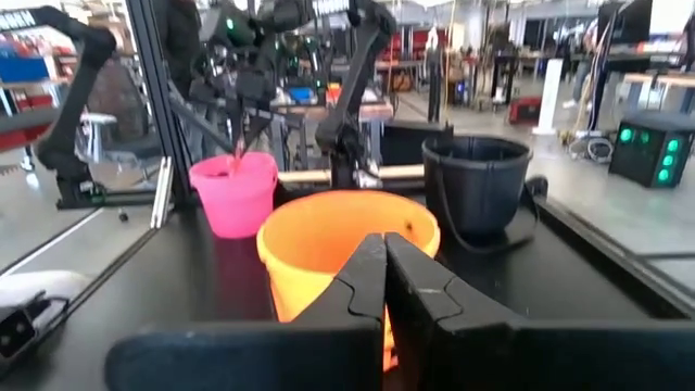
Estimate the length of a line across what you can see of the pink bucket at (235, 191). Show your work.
Actual size ≈ 12.0 cm
Edge pixels: (201, 200), (273, 191)
Apparent size = √((273 − 201)² + (200 − 191)²) = 73 px
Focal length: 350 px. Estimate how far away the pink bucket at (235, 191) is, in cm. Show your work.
Distance = focal length × actual size ÷ apparent size = 350 × 12.0 ÷ 73 = 57.5 cm
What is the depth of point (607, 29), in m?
3.335
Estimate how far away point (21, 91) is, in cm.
337.0
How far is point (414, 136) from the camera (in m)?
2.767
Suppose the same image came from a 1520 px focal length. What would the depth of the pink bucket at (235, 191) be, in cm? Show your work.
Distance = focal length × actual size ÷ apparent size = 1520 × 12.0 ÷ 73 = 249.9 cm
